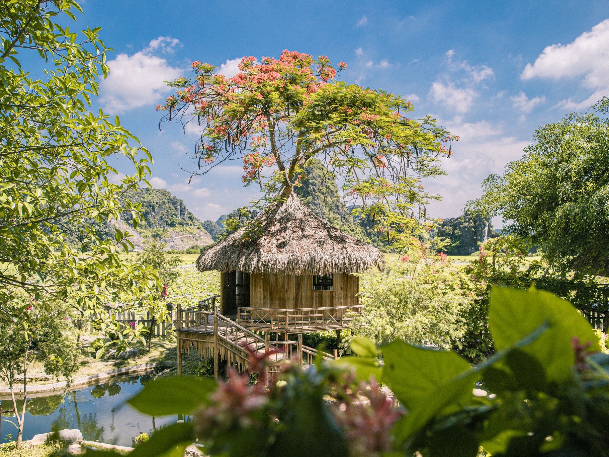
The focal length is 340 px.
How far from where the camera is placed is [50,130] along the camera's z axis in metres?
2.57

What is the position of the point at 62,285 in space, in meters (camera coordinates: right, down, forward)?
(-1.75, 0.41, 2.49)

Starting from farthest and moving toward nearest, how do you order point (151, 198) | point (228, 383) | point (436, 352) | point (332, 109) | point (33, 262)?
point (151, 198) > point (332, 109) > point (33, 262) > point (436, 352) > point (228, 383)

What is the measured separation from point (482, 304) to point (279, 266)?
5.33 m

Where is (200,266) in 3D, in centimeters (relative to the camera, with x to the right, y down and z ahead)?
(-320, 118, 1053)

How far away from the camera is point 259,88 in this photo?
29.1 ft

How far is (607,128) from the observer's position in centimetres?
917

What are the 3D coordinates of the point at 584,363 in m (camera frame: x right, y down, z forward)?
(0.24, 0.12, 0.29)

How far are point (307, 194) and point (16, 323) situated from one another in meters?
39.5

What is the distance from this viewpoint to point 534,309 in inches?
13.7

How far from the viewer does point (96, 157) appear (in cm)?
264

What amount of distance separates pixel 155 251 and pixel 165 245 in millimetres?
471

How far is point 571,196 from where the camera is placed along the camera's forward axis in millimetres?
9083

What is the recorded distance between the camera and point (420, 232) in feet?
29.4

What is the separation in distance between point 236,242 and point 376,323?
5540mm

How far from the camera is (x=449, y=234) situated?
37231mm

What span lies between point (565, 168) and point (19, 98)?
36.9 ft

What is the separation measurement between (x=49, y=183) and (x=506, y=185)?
1223cm

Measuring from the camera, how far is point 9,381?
7.03 m

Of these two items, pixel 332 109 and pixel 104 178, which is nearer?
pixel 104 178

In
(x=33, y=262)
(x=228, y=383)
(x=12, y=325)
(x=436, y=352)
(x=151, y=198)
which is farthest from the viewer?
(x=151, y=198)

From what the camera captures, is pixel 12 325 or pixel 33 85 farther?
pixel 12 325

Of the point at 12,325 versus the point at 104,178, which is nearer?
the point at 104,178
